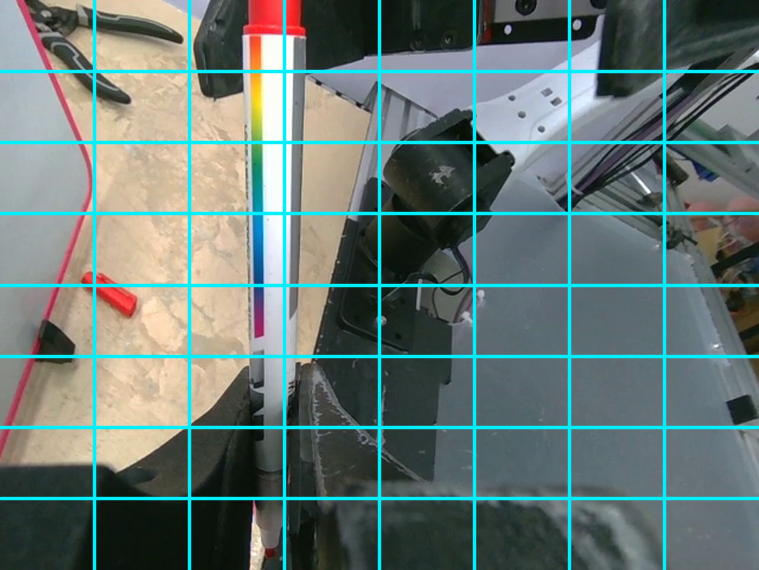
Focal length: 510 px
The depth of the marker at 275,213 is 92 mm.
